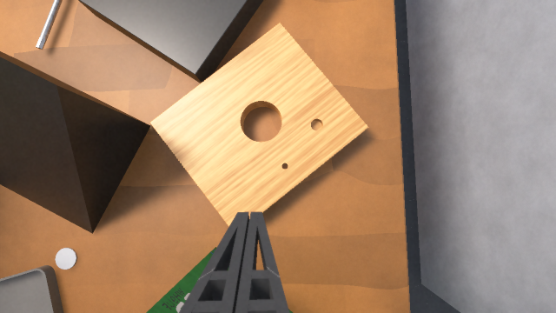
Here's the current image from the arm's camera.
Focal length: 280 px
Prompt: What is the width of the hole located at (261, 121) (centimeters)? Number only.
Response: 3.6

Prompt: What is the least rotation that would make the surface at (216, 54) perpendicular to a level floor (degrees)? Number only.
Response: 0

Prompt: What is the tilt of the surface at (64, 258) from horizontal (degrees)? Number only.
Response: 0

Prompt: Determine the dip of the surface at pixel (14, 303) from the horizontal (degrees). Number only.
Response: 0

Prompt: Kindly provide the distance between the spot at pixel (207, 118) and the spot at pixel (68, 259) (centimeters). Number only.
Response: 17.8

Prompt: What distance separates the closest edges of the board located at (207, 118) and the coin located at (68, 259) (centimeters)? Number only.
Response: 12.7

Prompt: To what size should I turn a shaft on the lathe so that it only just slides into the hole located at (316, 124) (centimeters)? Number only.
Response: 1.1

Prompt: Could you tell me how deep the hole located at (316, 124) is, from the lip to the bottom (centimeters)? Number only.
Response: 0.7

